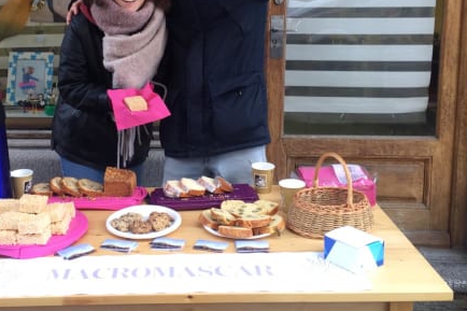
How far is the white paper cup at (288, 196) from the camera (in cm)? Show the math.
Opposite edges: (286, 178), (286, 212)
Physical span ≈ 13.1 cm
Span in pixels = 212 - 178 = 34 px
Focal length ≈ 580 px
Depth = focal length × physical span / span in pixels = 580 × 13.1 / 34 = 223.5 cm
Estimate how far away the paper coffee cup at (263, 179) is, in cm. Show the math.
Opposite edges: (263, 162), (263, 193)
Physical span ≈ 13.1 cm
Span in pixels = 193 - 162 = 31 px
Depth = focal length × physical span / span in pixels = 580 × 13.1 / 31 = 245.1 cm
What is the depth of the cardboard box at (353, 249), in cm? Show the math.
Opposite edges: (323, 239), (384, 261)
Physical span ≈ 20.3 cm
Span in pixels = √((384 - 323)² + (261 - 239)²) = 65 px
Depth = focal length × physical span / span in pixels = 580 × 20.3 / 65 = 181.1 cm
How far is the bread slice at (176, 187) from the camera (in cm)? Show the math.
Opposite edges: (163, 190), (186, 190)
Physical span ≈ 9.6 cm
Span in pixels = 186 - 163 = 23 px
Depth = focal length × physical span / span in pixels = 580 × 9.6 / 23 = 242.1 cm
